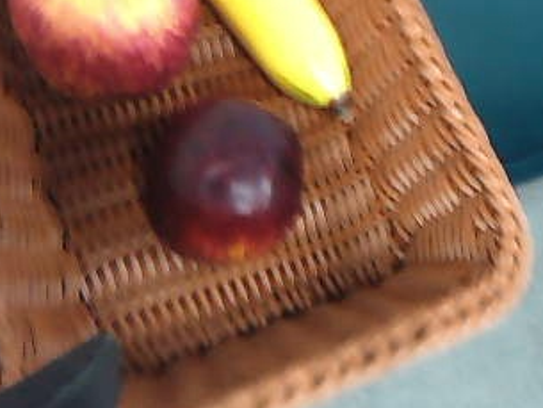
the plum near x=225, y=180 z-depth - 289 millimetres
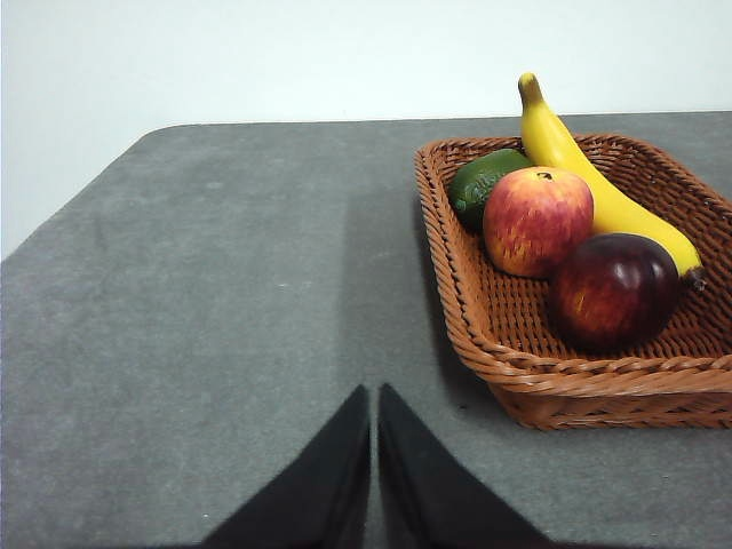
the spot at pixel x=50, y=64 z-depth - 655 millimetres
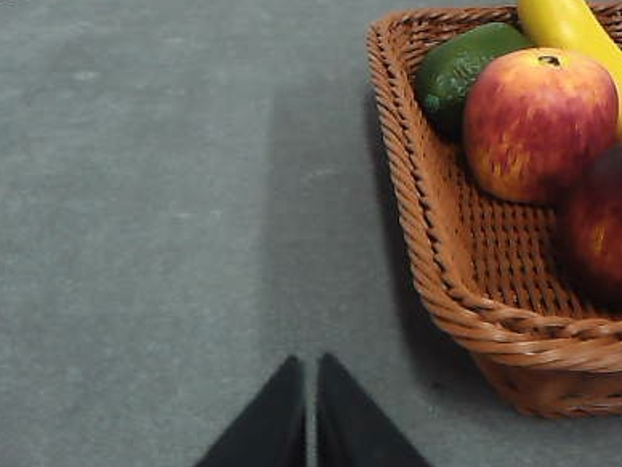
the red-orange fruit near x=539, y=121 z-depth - 317 millimetres
